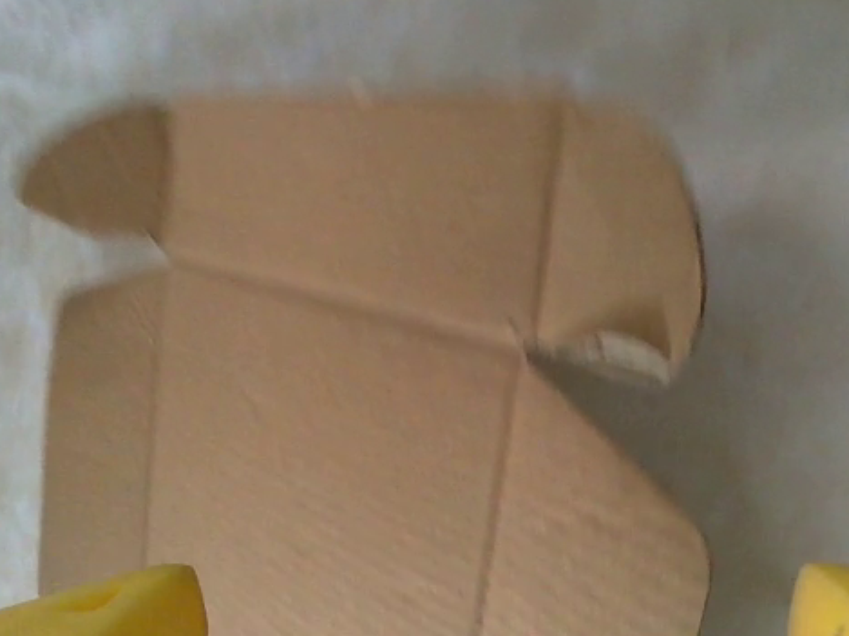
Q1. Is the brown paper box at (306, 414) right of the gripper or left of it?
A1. left

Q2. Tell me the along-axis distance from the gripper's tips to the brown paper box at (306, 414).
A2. 3.6 inches

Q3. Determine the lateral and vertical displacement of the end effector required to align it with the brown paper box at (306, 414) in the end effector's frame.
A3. 1.9 inches left, 1.1 inches down

